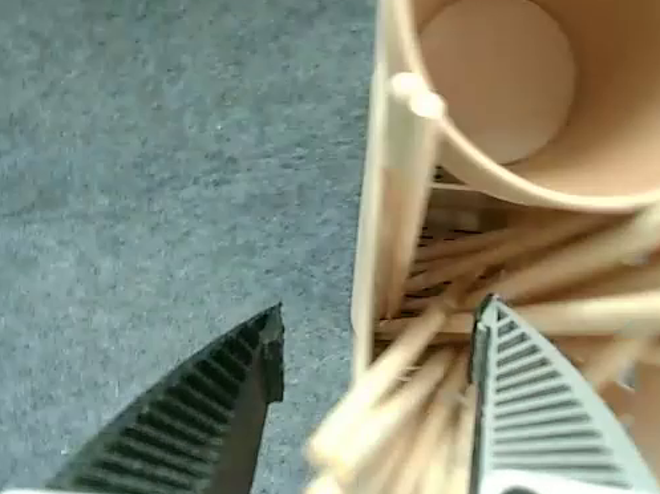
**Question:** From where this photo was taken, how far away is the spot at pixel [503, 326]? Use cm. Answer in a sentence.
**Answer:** The spot at pixel [503, 326] lies at roughly 11.9 cm from the camera.

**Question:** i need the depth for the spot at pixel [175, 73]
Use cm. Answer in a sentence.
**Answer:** The camera sees the spot at pixel [175, 73] at a depth of 28.7 cm.

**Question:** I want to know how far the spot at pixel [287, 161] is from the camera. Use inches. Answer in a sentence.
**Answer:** From the viewpoint of this photo, the spot at pixel [287, 161] is 11.2 in away.

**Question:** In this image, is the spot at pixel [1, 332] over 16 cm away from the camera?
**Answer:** yes

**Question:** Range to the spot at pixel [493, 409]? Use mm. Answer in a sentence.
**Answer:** The spot at pixel [493, 409] has a depth from the camera of 97 mm.

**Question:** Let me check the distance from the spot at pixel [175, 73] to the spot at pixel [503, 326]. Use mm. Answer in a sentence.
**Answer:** The real-world distance between the spot at pixel [175, 73] and the spot at pixel [503, 326] is approximately 224 mm.

